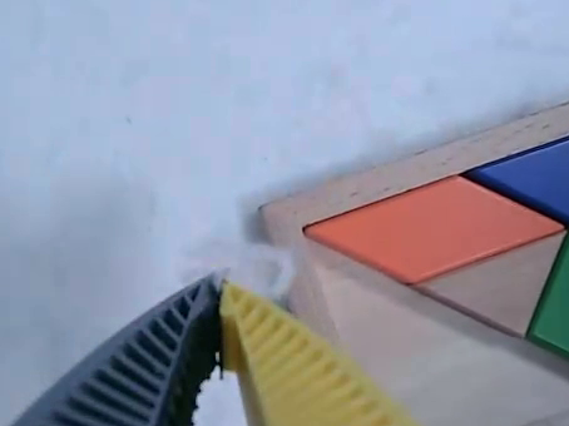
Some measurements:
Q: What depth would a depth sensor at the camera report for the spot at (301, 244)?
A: approx. 16.4 cm
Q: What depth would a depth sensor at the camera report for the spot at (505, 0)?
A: approx. 18.5 cm
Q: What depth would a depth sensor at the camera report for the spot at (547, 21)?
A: approx. 18.6 cm
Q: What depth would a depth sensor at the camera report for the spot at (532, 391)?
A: approx. 17.1 cm
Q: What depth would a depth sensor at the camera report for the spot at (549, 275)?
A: approx. 16.8 cm
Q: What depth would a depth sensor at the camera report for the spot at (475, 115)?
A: approx. 18.1 cm
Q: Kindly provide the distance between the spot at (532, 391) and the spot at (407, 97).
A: approx. 9.4 cm
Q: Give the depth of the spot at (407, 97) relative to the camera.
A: approx. 17.9 cm
